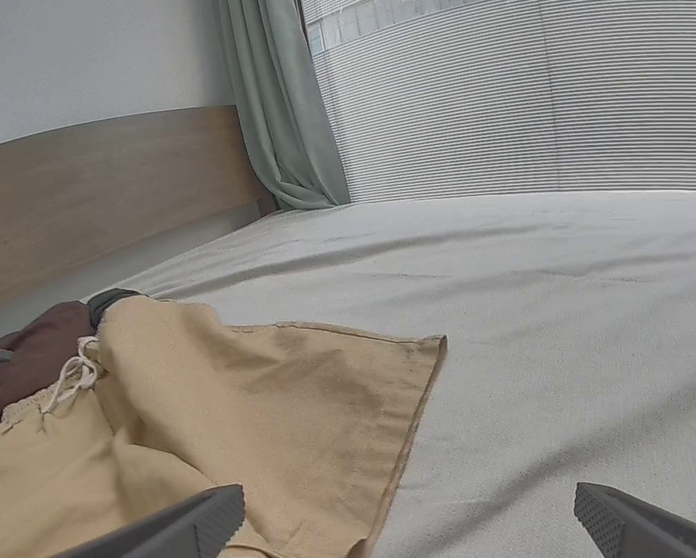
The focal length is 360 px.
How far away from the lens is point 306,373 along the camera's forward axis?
0.969ft

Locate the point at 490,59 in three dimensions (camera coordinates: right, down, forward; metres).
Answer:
(0.430, -0.719, 0.996)

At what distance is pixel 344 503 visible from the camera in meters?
0.168

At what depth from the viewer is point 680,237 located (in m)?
0.387

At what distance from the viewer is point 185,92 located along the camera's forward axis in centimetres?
122.3

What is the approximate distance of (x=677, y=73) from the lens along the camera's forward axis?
2.265 feet

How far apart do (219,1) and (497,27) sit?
41.38 inches

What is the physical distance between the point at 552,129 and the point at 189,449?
3.958 feet

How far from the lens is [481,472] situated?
0.164 meters

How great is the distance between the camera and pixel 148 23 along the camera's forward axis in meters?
1.076

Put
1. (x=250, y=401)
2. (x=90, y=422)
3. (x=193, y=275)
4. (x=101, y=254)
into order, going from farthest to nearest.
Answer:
(x=101, y=254) → (x=193, y=275) → (x=90, y=422) → (x=250, y=401)

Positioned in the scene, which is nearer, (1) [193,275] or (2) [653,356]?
(2) [653,356]

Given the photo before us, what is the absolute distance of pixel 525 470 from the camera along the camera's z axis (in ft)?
0.511

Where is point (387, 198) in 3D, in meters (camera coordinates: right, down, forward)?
(0.146, -0.310, 1.359)

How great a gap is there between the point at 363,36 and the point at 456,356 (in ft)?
4.363

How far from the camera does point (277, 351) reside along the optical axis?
0.343 m

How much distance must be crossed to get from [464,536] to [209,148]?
1.407m

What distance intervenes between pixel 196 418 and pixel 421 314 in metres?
0.229

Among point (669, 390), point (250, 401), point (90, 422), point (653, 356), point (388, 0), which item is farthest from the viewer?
point (388, 0)

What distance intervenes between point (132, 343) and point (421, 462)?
27.6cm

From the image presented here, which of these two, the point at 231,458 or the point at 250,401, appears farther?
the point at 250,401

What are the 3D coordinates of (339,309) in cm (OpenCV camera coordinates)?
(-1.0, 3.6, 42.0)

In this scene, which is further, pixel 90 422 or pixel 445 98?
pixel 445 98
